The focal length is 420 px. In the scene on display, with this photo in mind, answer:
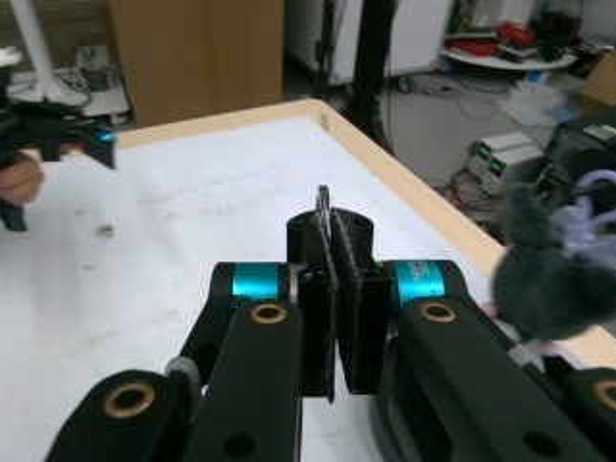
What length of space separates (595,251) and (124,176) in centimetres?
49.6

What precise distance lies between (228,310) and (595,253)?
0.250m

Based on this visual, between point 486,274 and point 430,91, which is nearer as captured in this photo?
point 486,274

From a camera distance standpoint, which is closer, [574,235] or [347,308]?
[347,308]

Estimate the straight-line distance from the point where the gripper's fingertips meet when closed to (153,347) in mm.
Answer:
278

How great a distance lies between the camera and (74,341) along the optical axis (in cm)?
34.0

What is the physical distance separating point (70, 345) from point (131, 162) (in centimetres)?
29.1

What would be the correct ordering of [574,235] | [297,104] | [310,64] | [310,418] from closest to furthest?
[574,235] → [310,418] → [297,104] → [310,64]

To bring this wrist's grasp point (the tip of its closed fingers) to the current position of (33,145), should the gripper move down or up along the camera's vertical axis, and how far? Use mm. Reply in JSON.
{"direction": "up", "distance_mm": 79}

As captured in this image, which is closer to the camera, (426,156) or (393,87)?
(426,156)

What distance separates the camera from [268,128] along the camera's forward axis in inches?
25.45

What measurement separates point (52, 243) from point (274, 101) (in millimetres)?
1838

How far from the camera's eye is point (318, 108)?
75.2cm

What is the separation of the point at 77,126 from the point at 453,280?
1.194ft

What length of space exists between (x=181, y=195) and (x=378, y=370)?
1.503ft

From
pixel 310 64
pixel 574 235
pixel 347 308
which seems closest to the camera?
pixel 347 308

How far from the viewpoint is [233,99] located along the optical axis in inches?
79.90

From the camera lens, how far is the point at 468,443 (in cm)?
4.9

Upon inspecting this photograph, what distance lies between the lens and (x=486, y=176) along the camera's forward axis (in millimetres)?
1692

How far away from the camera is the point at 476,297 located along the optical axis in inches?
15.82

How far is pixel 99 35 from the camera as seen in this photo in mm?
2218

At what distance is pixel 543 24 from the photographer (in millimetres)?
2789

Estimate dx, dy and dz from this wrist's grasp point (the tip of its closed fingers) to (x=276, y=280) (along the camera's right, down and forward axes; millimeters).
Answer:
(-9, 4, -27)

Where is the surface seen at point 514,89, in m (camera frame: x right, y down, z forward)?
(1.178, -0.810, 2.451)

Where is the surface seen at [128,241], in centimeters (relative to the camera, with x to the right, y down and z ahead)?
(-19.3, 1.1, 43.7)

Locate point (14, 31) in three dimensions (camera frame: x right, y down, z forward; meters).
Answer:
(-1.545, -1.050, 2.091)

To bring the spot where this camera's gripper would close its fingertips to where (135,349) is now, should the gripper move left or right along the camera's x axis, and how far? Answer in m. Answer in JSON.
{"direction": "left", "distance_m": 0.145}
